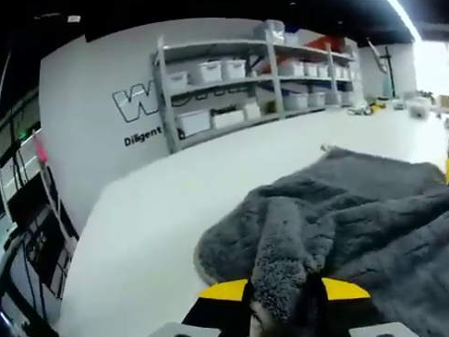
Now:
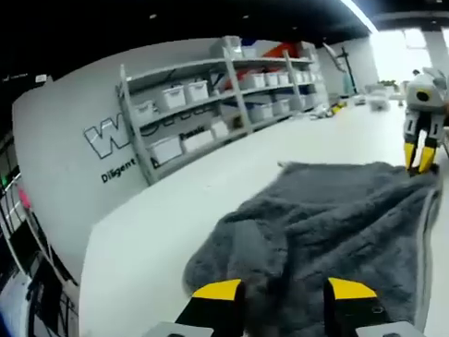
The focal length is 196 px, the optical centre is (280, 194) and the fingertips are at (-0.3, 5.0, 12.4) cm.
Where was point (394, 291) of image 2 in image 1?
out of view
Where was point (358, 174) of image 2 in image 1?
[407, 172]
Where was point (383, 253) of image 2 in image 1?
[438, 258]
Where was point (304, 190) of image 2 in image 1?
[349, 177]
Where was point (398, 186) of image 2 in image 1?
out of view
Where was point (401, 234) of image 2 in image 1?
out of view
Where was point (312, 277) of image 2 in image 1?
[364, 275]
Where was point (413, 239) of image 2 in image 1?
out of view
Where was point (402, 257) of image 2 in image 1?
out of view
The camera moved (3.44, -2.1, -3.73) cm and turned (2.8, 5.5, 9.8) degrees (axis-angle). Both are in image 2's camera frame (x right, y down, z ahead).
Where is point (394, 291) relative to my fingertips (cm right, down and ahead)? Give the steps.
Match in image 1: out of view, so can't triangulate
Estimated depth ≈ 14.0 cm
Right of the camera ≈ 10.4 cm
Down from the camera ≈ 8.9 cm
Offset = (right, down, depth) − fingertips = (10.4, 8.9, 14.0) − (-0.3, 5.0, 12.4) = (10.7, 3.9, 1.6) cm
If I closed now, would that point be between the fingertips? no
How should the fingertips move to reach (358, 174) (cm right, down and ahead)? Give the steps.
Match in image 1: (407, 172)
Lens distortion: too large to triangulate
Estimated depth ≈ 33.3 cm
Right of the camera ≈ 14.1 cm
Down from the camera ≈ -3.5 cm
Offset = (right, down, depth) − fingertips = (14.1, -3.5, 33.3) − (-0.3, 5.0, 12.4) = (14.4, -8.5, 20.9) cm
If I closed now, would that point be between the fingertips? no
